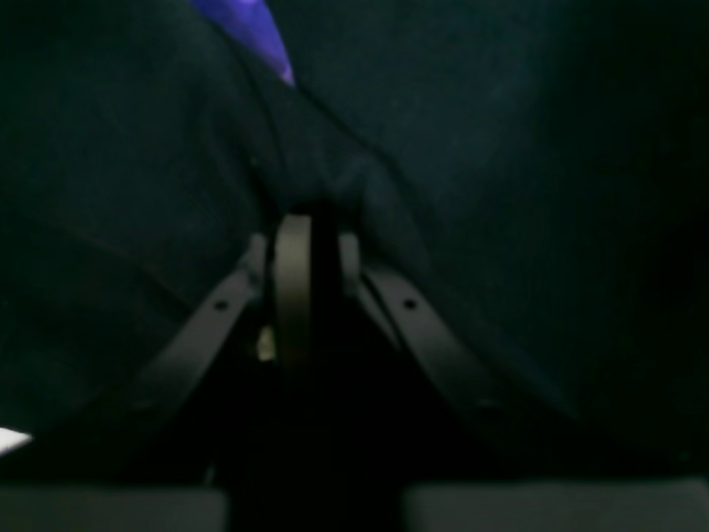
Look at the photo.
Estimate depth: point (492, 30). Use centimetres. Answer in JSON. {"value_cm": 11.6}
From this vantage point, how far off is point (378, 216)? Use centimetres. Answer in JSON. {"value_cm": 11.7}
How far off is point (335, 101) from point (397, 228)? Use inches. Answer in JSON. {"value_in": 1.7}
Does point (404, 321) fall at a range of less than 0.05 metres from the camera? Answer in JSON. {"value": false}
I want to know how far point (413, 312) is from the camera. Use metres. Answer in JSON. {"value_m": 0.082}
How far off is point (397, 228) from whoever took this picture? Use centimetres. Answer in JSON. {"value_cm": 11.8}
